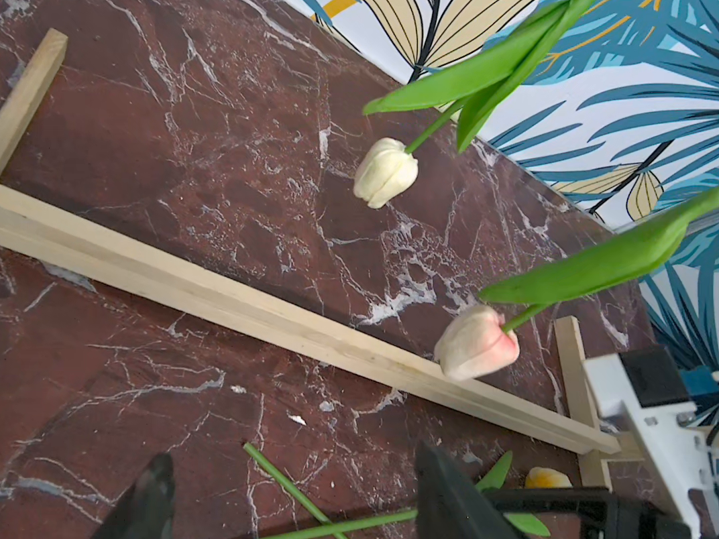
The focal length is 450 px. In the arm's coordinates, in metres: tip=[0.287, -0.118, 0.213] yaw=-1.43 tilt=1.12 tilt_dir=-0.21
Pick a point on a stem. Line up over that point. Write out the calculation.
Stem: pixel (377, 521)
Going straight down, the gripper lands at: (75, 488)
Gap right in the picture ≈ 0.205 m
Gap up in the picture ≈ -0.018 m
Picture right, in the arm's axes = (cos(yaw), sin(yaw)) = (cos(-1.43), sin(-1.43)) = (0.140, -0.990)
Picture up, in the arm's axes = (-sin(yaw), cos(yaw)) = (0.990, 0.140)
Move = gap right · picture right + gap up · picture up = 0.205 · (0.140, -0.990) + (-0.018) · (0.990, 0.140) = (0.011, -0.205) m
Target = tip + move = (0.287, -0.118) + (0.011, -0.205) = (0.298, -0.323) m
Length of the move = √(0.011² + (-0.205)²) = 0.205 m
Already lined up (within 0.02 m)? 0.205 ≥ 0.02, so no
